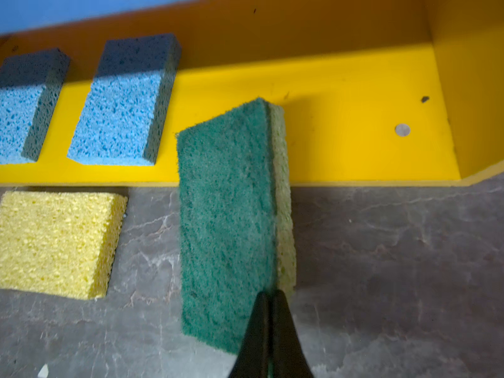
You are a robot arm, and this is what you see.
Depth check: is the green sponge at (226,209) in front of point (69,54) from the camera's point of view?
Yes.
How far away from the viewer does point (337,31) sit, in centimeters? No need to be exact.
Roughly 17cm.
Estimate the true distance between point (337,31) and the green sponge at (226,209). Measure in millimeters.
About 175mm.
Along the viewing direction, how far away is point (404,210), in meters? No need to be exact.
Maybe 0.14m.
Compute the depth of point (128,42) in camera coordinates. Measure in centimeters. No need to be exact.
Point (128,42) sits about 21cm away.
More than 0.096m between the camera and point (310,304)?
Yes.
